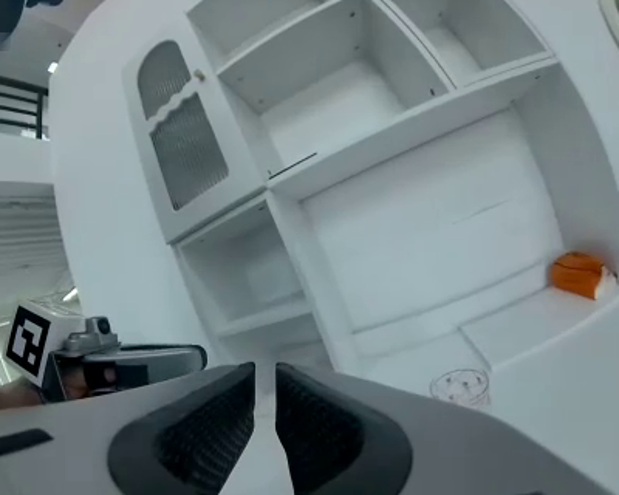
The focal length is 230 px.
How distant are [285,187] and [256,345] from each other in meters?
0.47

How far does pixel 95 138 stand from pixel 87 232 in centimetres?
55.2

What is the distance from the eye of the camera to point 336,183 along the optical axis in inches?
25.82

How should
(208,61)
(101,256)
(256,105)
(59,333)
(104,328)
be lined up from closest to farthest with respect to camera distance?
(59,333), (104,328), (208,61), (256,105), (101,256)

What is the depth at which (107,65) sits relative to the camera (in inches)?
33.49

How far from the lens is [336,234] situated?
0.68 meters

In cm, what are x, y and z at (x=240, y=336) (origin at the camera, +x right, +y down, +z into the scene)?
(-18.5, 24.8, 60.1)

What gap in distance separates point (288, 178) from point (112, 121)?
114.9cm

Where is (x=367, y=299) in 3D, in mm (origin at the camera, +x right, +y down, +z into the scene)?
(170, 148, 672)

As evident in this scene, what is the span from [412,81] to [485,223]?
1.326 feet

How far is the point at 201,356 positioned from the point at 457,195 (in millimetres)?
687

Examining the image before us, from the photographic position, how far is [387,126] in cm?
39.4

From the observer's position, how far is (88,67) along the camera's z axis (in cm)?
91.0

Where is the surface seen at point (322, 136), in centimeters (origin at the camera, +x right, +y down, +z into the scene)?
(4.5, -32.4, 66.0)

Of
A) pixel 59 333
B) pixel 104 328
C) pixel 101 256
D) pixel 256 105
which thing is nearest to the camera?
pixel 59 333

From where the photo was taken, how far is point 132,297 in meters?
0.90

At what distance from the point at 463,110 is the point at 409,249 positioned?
366 mm

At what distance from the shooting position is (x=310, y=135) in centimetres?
66.7

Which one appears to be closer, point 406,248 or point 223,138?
point 223,138

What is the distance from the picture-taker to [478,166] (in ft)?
1.88

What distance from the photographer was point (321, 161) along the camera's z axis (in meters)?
0.43

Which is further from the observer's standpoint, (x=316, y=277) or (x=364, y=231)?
(x=364, y=231)

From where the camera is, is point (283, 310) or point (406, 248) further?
point (406, 248)
